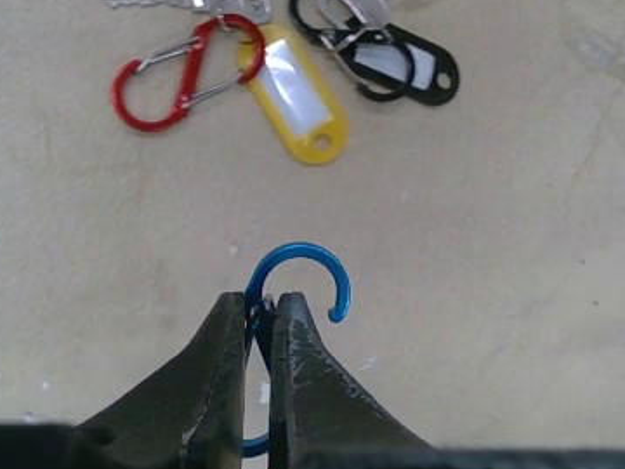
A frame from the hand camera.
1. If someone pokes the right side of the red clip at pixel (195, 46) from the camera's perspective, does it slide farther or closer with respect to the yellow tag at pixel (306, 115)?
farther
2. If something is placed just right of the yellow tag at pixel (306, 115) in the picture, is it on the side of the yellow tag at pixel (306, 115) that faces the red clip at pixel (195, 46)?
no
3. If an editor dragged the two together until they overlapped, respecting occlusion by depth, which of the red clip at pixel (195, 46) or the blue clip at pixel (261, 315) would stay fully visible?
the blue clip
4. If you set aside whichever of the red clip at pixel (195, 46) and the blue clip at pixel (261, 315) is farther from the camera, is the red clip at pixel (195, 46) what remains?
no
5. When a scanner sweeps this picture from top to bottom, does it reach the yellow tag at pixel (306, 115) later than the blue clip at pixel (261, 315)?
no
